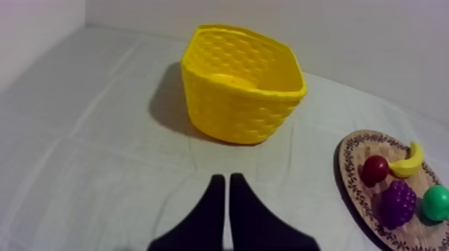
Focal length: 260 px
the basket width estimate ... 169mm
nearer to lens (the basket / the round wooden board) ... the round wooden board
